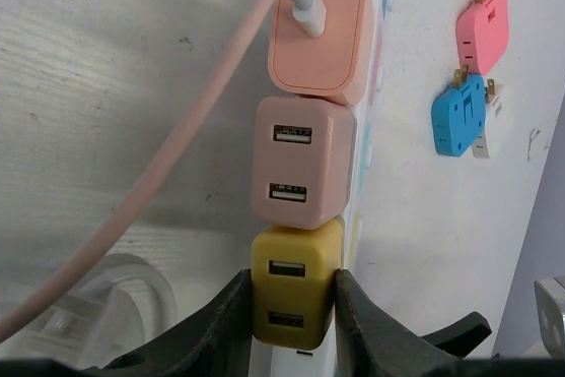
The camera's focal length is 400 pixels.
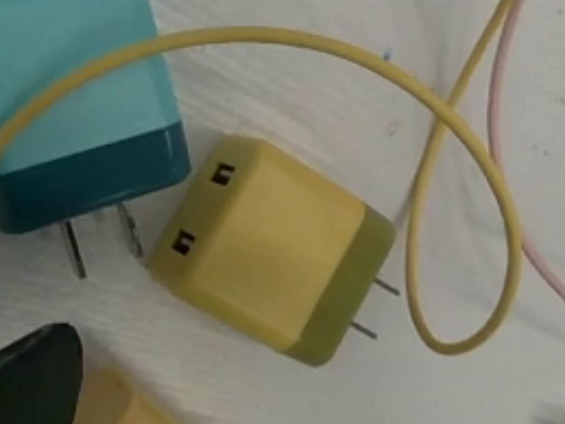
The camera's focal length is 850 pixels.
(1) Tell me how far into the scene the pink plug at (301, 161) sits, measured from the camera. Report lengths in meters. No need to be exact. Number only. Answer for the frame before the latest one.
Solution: 0.12
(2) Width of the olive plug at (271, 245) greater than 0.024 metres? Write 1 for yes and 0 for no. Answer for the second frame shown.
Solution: 1
